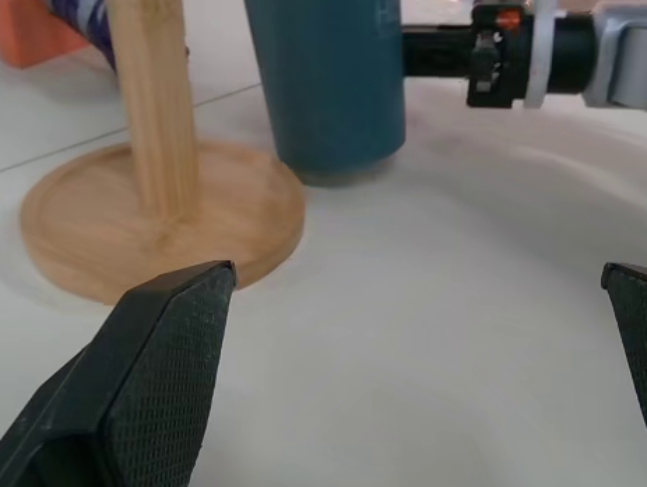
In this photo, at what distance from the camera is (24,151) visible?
0.333 meters

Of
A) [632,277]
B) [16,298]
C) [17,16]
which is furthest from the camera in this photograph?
[17,16]

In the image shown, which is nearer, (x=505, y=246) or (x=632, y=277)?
(x=632, y=277)

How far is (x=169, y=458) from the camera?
0.073 m

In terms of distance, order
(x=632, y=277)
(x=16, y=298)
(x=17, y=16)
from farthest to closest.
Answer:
1. (x=17, y=16)
2. (x=16, y=298)
3. (x=632, y=277)

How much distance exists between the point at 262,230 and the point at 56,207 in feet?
0.309

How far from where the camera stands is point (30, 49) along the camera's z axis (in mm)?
425

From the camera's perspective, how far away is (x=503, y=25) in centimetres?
29.5

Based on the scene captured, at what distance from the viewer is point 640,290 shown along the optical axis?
86 mm

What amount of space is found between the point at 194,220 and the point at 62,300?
2.59 inches

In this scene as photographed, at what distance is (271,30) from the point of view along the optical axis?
27.4 centimetres

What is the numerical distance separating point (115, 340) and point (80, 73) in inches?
16.47

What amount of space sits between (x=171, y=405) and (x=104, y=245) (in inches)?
7.48

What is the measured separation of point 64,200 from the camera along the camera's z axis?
0.270 meters

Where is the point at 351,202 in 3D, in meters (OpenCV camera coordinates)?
(0.016, -0.023, 0.309)

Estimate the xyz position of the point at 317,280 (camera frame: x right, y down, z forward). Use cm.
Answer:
(-0.2, 1.7, 25.4)

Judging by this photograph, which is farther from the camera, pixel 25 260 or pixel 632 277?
pixel 25 260

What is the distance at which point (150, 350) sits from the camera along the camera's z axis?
70mm

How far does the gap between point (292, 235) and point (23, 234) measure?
11.7 cm

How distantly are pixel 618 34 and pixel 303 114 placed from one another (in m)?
0.179

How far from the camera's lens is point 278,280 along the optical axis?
25.4 centimetres

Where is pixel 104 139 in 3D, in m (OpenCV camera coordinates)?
(-0.134, -0.064, 0.350)
